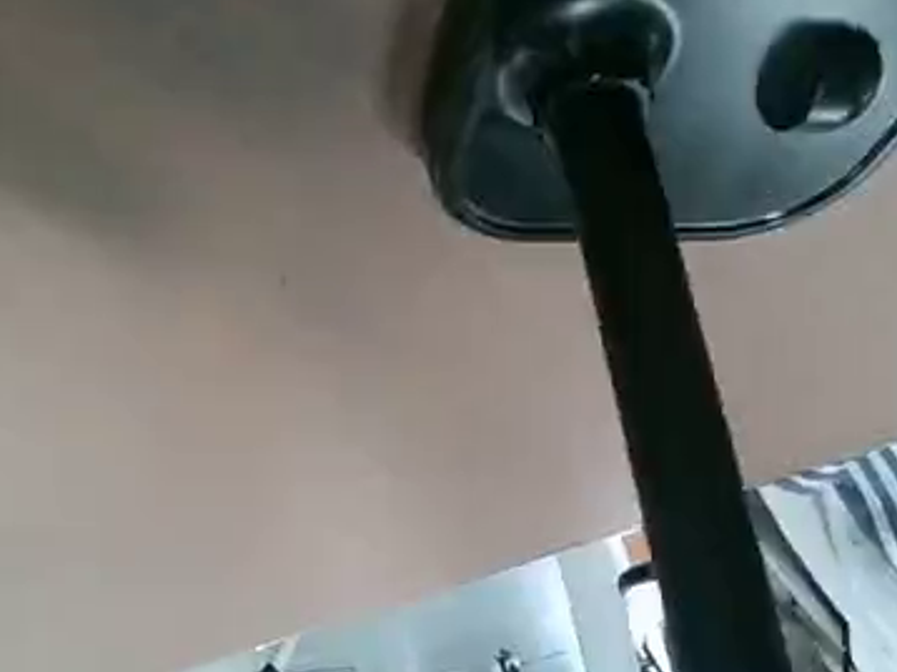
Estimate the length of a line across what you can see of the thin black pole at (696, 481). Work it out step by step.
Physical size ≈ 1.8 cm
Edges: (639, 496), (739, 471)
Size in the image = √((739 - 639)² + (496 - 471)²) = 103 px
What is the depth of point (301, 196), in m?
0.250
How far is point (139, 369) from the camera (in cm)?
31.4
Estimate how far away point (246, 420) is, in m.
0.363
